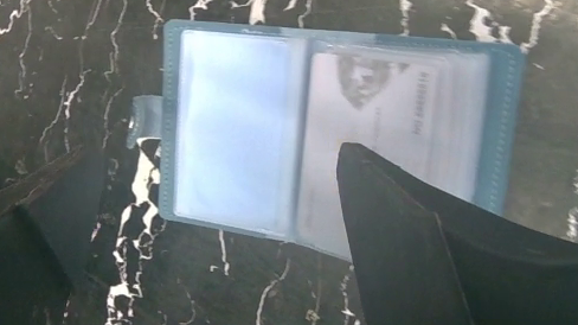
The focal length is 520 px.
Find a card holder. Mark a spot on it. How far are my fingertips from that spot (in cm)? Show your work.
Where the fingertips would meet: pixel (219, 153), depth ~ 14.9 cm
Card holder: pixel (275, 93), depth ~ 23.9 cm
Forward = object depth - fingertip depth = 23.9 - 14.9 = 9.0 cm
Right of the fingertips ~ 2.5 cm
Down from the fingertips ~ -1.6 cm
Distance = sqrt(forward**2 + right**2 + down**2) = sqrt(9.0**2 + 2.5**2 + (-1.6)**2) = 9.5 cm
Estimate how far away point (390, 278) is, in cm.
10.3
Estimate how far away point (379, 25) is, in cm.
22.8
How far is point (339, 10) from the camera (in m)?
0.234
